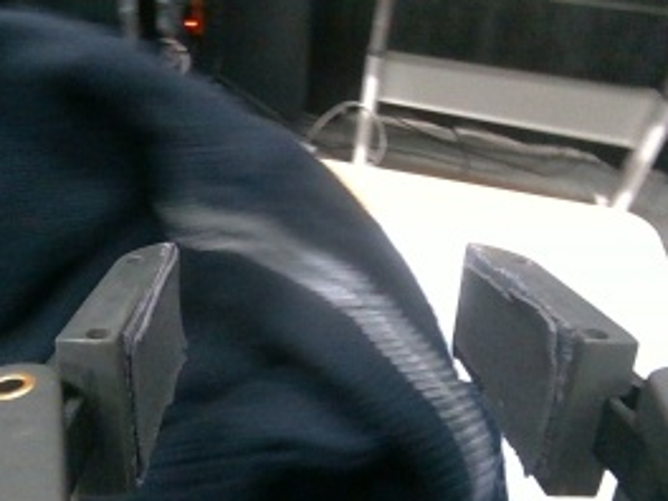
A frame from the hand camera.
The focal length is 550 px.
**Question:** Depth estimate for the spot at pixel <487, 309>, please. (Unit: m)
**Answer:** 0.10 meters.

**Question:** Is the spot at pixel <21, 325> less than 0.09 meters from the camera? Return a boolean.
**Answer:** False

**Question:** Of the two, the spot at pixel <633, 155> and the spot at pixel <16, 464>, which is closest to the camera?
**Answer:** The spot at pixel <16, 464>.

